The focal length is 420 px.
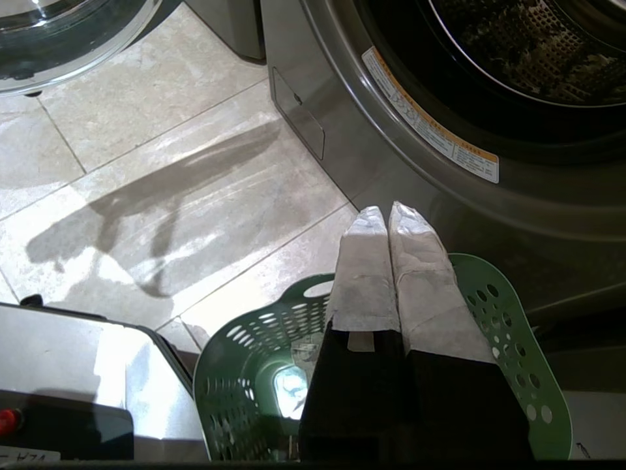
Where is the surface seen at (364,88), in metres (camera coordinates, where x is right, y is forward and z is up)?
(0.070, 0.565, 0.198)

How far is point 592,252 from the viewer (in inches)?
15.25

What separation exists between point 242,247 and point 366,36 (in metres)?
0.442

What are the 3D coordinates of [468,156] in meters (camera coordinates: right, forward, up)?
(0.188, 0.492, 0.094)

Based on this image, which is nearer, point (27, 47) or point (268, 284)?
point (27, 47)

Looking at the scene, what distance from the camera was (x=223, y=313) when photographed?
772mm

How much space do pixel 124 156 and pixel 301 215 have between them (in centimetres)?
36.7

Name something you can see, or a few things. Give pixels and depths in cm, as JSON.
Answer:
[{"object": "basket", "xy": [506, 326], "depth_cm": 50.9}]

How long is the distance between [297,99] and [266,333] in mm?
407

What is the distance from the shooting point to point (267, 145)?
878 millimetres

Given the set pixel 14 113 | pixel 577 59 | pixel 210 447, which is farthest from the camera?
pixel 14 113

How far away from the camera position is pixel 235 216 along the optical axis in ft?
2.723

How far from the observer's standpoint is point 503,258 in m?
0.513

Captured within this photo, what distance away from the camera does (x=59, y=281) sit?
2.564ft

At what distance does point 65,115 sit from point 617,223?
96.3 centimetres

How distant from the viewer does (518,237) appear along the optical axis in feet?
1.512

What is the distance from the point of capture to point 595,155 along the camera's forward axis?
351 mm

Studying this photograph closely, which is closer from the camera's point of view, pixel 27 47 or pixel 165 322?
pixel 27 47
